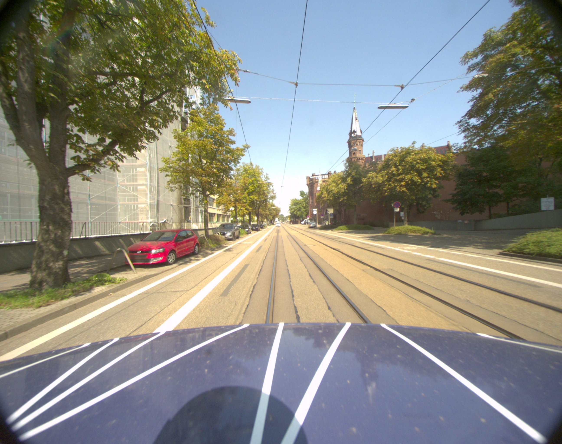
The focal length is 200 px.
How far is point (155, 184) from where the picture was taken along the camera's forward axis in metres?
21.6

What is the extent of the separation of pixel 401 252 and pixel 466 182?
83.5ft

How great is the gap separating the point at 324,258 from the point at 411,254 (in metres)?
3.96

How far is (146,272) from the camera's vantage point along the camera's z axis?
24.7 ft

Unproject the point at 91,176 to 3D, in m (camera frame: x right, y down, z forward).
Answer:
(-5.09, -1.27, 5.26)

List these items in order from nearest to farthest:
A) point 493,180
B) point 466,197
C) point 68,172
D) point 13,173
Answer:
point 68,172 → point 13,173 → point 466,197 → point 493,180

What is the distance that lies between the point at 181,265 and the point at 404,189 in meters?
17.5

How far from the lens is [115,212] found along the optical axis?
21760mm

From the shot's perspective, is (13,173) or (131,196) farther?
(131,196)

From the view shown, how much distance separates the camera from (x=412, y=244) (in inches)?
482

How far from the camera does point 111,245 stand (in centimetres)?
1067

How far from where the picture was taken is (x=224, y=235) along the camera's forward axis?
1754 centimetres

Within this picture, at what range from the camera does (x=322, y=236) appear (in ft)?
68.4

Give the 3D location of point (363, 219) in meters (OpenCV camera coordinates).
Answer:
(17.00, -0.93, 41.03)

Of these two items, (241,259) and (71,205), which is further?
(71,205)

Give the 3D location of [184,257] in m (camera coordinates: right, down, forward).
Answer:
(-4.53, 1.54, 9.16)

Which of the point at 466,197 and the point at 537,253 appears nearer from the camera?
the point at 537,253

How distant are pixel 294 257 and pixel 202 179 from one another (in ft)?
33.0

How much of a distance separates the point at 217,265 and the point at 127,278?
118 inches

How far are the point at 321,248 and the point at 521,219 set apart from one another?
24.2 m

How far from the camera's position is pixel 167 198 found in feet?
86.6

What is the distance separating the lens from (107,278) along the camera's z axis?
21.7 ft

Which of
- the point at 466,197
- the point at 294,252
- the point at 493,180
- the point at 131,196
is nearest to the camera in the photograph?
the point at 294,252
